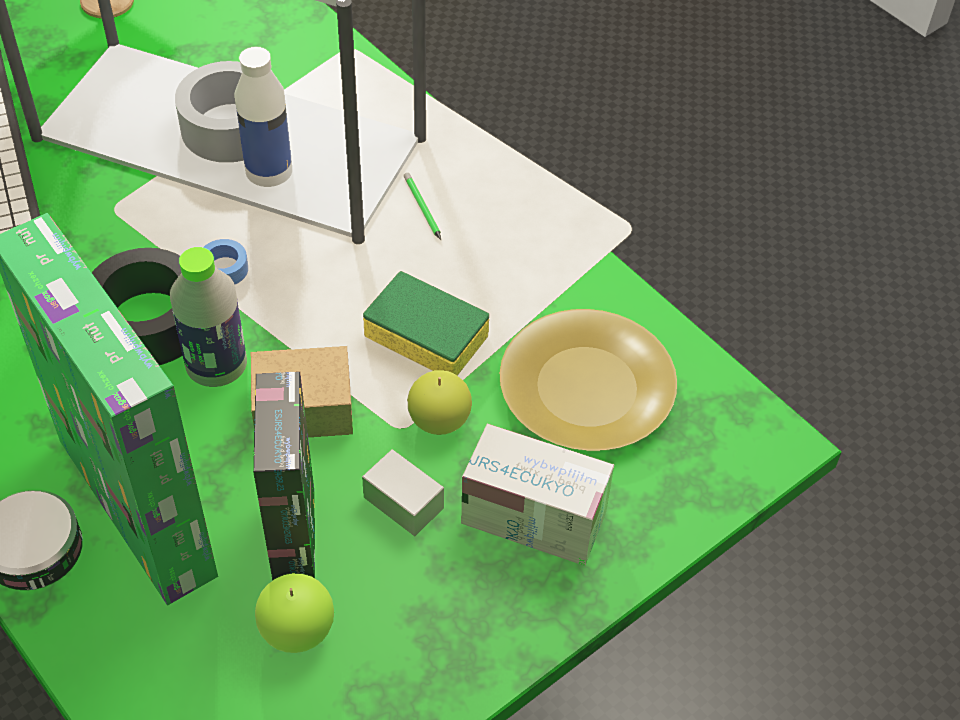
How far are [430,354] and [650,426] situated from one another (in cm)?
21.9

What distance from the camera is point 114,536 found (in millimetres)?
1302

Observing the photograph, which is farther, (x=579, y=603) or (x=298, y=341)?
(x=298, y=341)

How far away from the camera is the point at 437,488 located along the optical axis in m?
1.30

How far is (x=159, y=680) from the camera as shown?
3.999 ft

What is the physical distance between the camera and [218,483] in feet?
4.39

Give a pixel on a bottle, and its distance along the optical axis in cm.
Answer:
(207, 320), 132.8 cm

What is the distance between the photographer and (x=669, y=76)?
102.95 inches

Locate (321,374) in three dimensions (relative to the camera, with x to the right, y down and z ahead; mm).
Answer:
(-146, 13, 1355)

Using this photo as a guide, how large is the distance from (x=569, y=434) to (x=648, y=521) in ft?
0.36

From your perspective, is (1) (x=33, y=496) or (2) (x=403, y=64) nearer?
(1) (x=33, y=496)

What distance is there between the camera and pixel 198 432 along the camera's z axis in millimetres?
1373

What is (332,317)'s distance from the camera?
1461 millimetres

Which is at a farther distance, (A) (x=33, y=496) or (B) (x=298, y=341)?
(B) (x=298, y=341)

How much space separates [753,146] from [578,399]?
1.24 meters

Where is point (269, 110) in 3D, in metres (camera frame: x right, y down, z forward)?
(-0.211, -0.250, 1.477)

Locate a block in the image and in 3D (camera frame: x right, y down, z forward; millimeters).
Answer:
(403,492), at (-67, 116, 1295)

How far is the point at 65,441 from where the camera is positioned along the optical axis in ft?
4.35

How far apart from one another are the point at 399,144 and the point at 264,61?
20.7cm
